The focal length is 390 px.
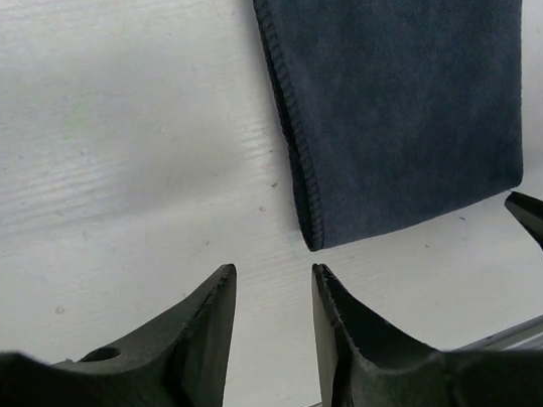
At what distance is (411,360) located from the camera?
0.206ft

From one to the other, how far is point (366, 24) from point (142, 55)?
107 mm

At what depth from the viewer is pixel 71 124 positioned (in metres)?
0.185

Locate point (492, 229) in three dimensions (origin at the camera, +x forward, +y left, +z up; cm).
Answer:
(27.8, -16.3, -1.9)

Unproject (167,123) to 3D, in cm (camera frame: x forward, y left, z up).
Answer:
(19.5, 5.1, 3.9)

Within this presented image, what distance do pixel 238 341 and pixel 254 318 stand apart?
0.019m

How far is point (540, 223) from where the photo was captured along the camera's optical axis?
0.597 ft

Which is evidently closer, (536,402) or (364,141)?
(536,402)

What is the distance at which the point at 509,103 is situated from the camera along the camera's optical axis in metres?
0.220

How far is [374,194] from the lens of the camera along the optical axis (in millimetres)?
222

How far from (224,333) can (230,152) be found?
11.2cm

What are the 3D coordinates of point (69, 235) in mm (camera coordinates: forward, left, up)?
(204, 102, -16)

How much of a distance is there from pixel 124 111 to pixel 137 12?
1.73 inches

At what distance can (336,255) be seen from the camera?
9.91 inches

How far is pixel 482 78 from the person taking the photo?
8.39 inches

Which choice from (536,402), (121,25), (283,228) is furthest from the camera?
(283,228)

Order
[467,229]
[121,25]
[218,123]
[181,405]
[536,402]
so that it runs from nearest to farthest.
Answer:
[536,402]
[181,405]
[121,25]
[218,123]
[467,229]

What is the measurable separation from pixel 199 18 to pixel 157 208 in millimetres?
96

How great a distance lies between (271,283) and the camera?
0.247 metres

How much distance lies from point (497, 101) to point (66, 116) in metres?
0.228

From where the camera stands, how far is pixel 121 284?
0.222 m

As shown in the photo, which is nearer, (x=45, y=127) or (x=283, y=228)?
(x=45, y=127)
